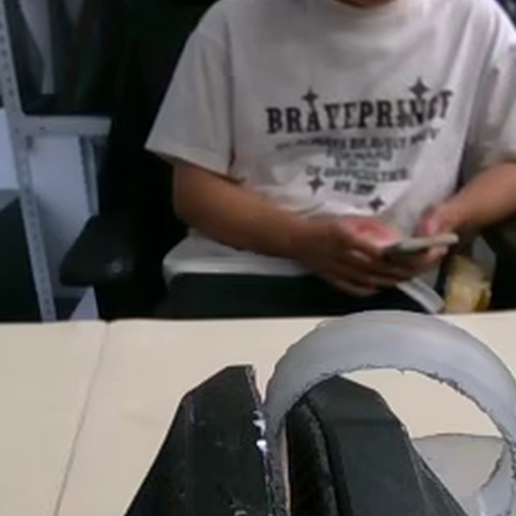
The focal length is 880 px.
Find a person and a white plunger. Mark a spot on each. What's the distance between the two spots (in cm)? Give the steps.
Person: pixel (365, 83), depth ≈ 116.5 cm
White plunger: pixel (412, 358), depth ≈ 9.0 cm
Offset in the image plane ≈ 39.2 cm
Depth offset = 116.5 − 9.0 = 107.5 cm
Straight-line distance = √(offset in the image plane² + depth offset²) = √(39.2² + 107.5²) = 114.4 cm
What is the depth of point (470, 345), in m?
0.092
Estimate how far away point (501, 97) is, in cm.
119.8
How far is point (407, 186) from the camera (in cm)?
121.5
